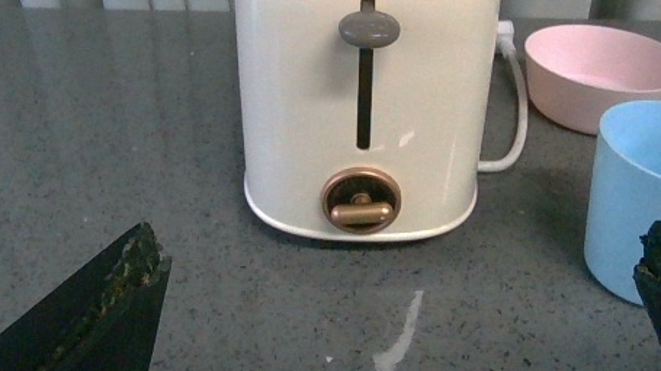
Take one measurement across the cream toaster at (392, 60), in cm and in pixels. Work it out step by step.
Physical size ≈ 12.1 cm
Edges: (238, 60), (491, 60)
Size in the image = 491 − 238 = 253 px
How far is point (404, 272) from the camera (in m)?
0.307
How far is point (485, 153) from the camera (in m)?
0.403
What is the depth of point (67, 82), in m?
0.498
